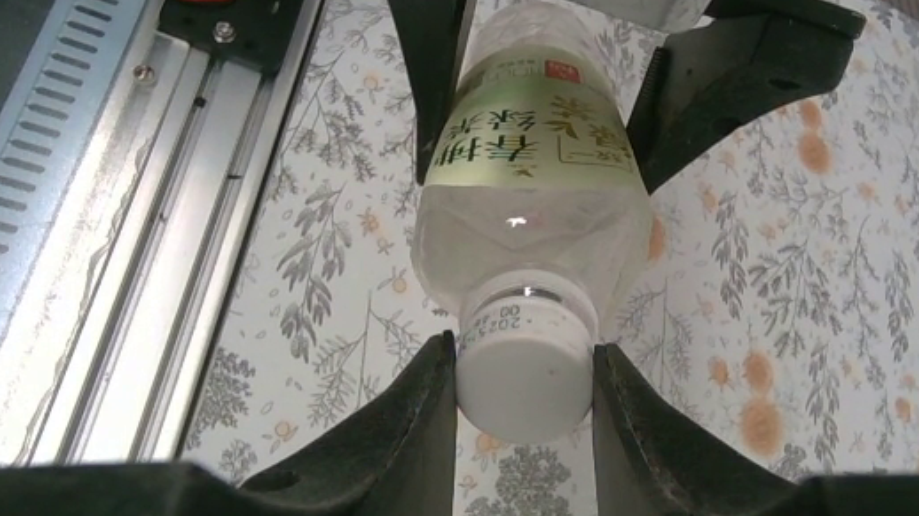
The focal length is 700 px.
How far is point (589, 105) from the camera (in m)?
0.21
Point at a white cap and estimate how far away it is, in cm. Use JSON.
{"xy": [524, 367], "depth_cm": 12.5}
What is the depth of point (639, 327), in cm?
49.9
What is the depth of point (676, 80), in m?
0.21
